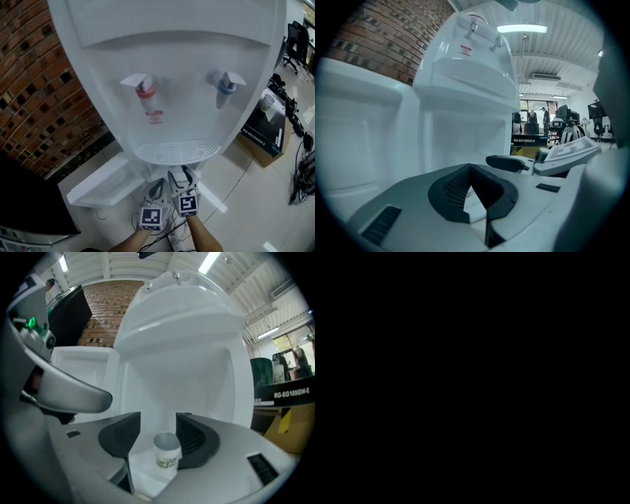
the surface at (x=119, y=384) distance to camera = 18.6 centimeters
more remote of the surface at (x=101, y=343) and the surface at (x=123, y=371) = the surface at (x=101, y=343)
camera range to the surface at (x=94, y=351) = 17.7 centimeters
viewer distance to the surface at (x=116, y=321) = 61.4 centimeters
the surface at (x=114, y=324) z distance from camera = 60.3 centimeters
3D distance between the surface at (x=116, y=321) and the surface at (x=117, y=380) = 80.1 centimeters
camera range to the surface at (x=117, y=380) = 18.2 centimeters
